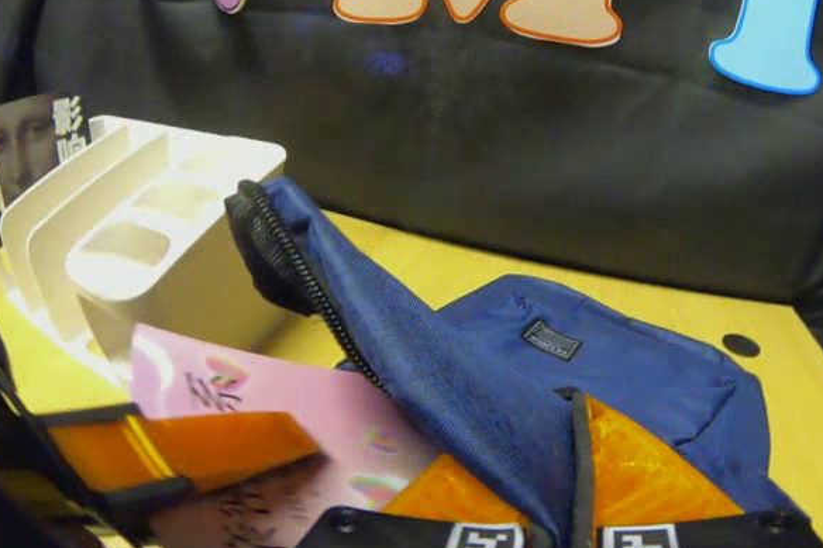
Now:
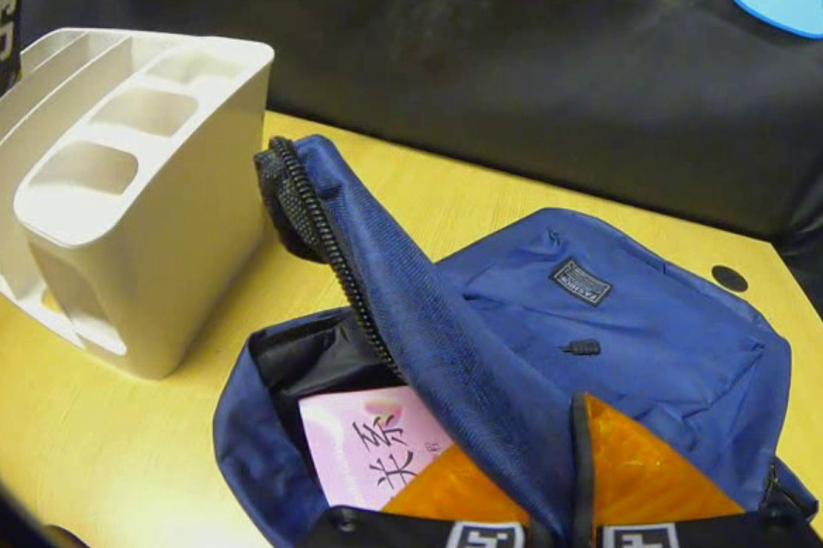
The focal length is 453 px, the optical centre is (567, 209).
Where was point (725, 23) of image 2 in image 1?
[710, 92]
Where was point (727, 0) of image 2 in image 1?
[710, 69]
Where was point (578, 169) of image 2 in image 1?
[590, 253]
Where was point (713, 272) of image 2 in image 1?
[723, 340]
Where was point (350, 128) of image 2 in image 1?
[372, 220]
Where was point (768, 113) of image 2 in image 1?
[769, 176]
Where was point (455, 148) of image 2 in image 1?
[470, 235]
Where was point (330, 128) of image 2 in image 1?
[354, 219]
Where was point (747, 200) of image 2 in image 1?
[760, 267]
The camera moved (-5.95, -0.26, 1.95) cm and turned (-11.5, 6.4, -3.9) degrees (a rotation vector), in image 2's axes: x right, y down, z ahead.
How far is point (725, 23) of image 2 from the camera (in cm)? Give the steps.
Match in image 1: (710, 92)
Lens distortion: too large to triangulate
Estimated depth: about 51.5 cm
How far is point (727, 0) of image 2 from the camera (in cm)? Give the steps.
Match in image 1: (710, 69)
Lens distortion: too large to triangulate
Estimated depth: about 49.5 cm
